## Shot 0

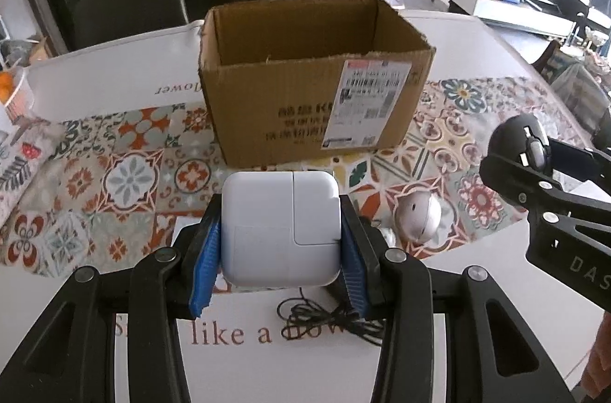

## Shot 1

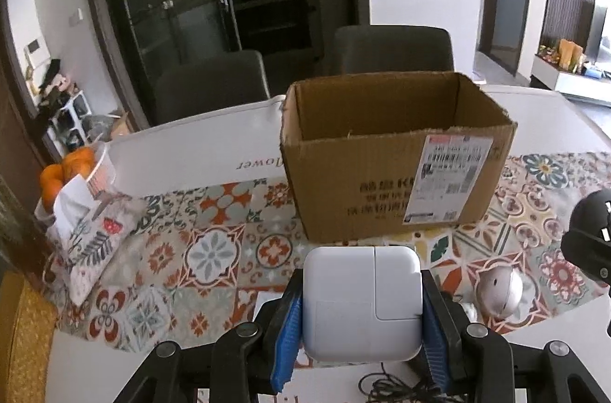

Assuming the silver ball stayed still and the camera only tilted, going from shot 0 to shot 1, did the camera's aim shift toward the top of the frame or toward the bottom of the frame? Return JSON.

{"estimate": "toward the top of the frame"}

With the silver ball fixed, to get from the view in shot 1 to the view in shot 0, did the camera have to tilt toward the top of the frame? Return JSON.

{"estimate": "no"}

